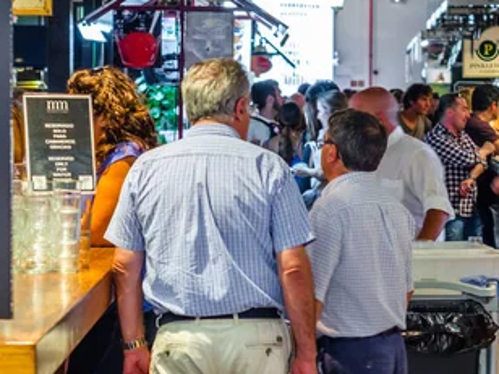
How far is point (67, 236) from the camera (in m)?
3.605
